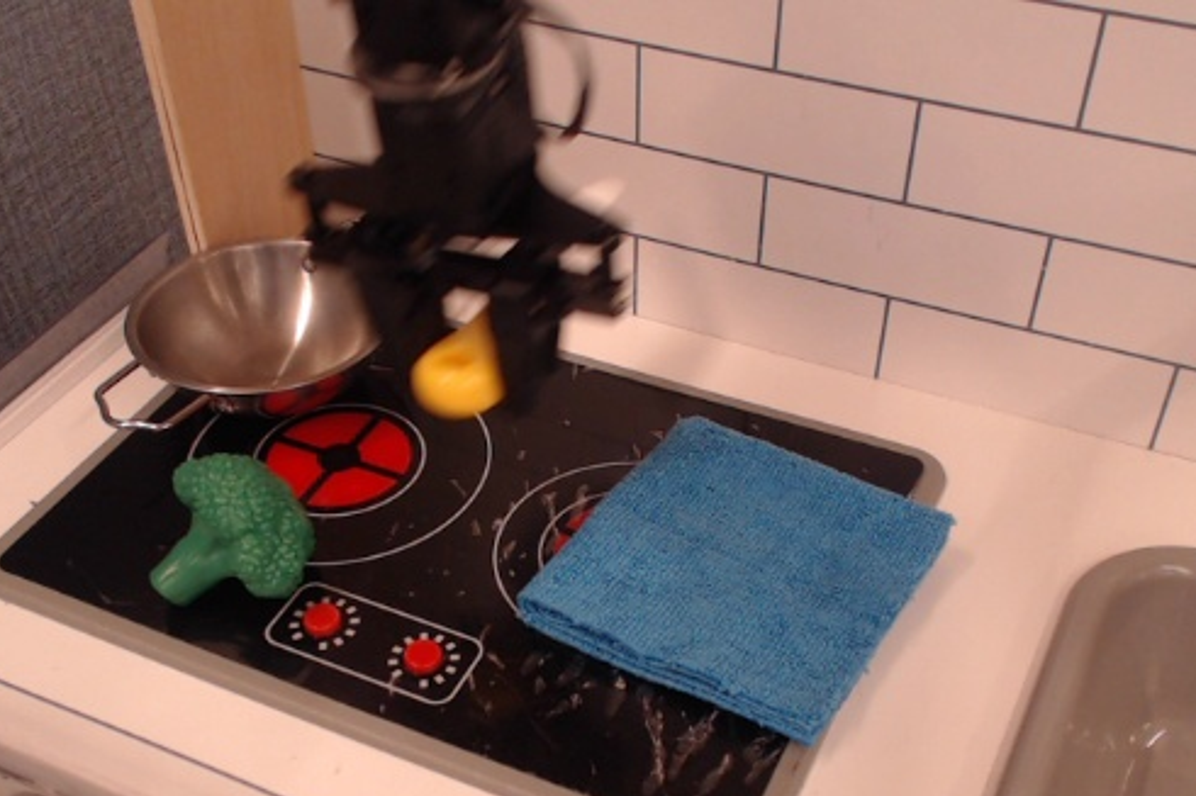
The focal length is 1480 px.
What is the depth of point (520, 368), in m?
0.437
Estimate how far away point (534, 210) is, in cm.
41.4
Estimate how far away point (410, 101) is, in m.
0.377
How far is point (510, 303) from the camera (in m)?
0.420
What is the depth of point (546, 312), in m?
0.429
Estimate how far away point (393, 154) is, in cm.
40.2
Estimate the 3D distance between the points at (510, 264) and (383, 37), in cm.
7.2
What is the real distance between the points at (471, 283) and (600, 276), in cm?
4.1
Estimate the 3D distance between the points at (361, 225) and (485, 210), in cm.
4.5
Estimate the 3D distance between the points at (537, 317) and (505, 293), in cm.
1.2
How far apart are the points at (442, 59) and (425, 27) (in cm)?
0.9
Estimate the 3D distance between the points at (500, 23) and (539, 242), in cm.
5.9
